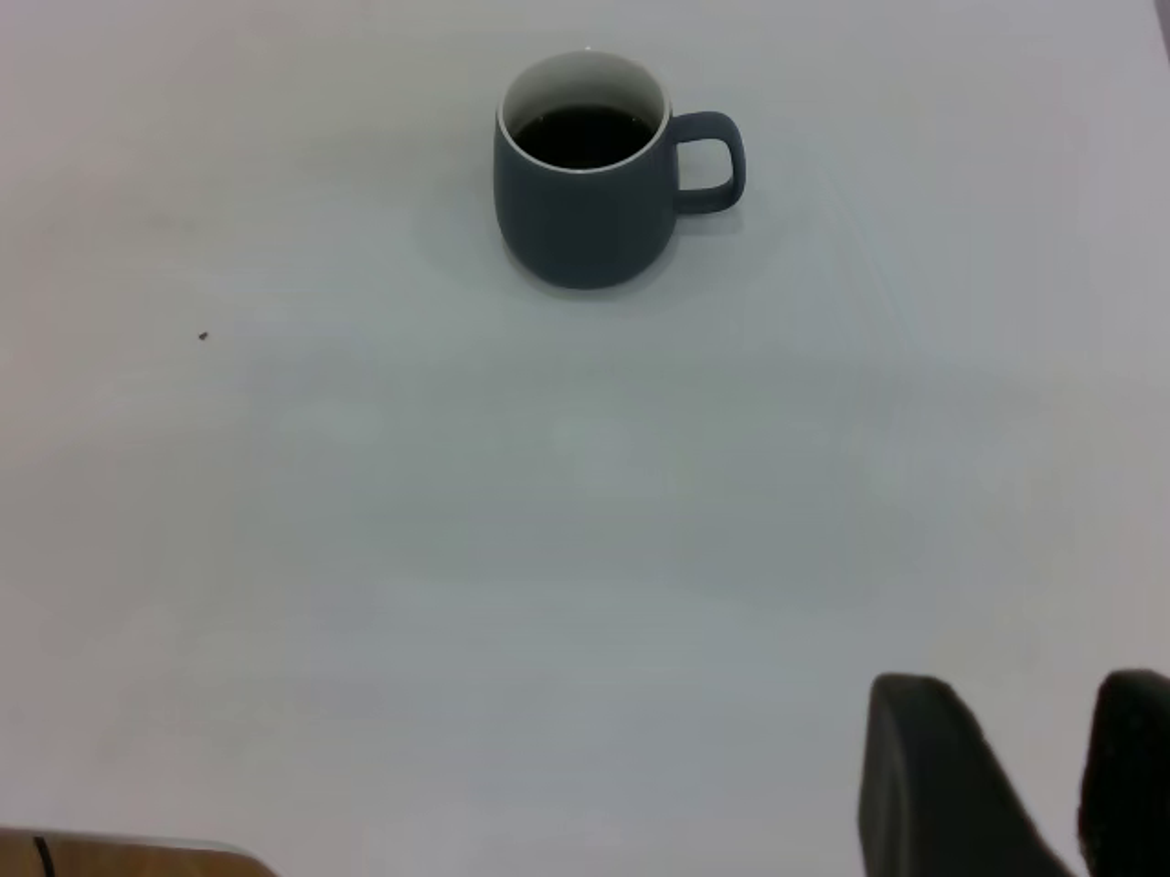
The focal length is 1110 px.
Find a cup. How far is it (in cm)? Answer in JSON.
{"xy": [582, 212], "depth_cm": 52.8}
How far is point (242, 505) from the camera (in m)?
0.521
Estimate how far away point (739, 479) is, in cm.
52.7
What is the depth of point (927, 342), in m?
0.565
